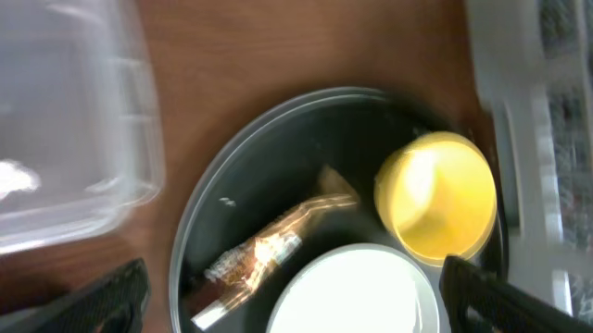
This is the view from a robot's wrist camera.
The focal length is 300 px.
1. Which is at a greater distance from the camera, pixel <519, 61> or pixel <82, 191>?
That's pixel <519, 61>.
2. Is pixel <378, 105> farther from the camera than pixel <195, 201>, or is it the other way around?
The farther one is pixel <378, 105>.
3. Does pixel <218, 18> sit beyond the 8 in mark from the camera?
yes
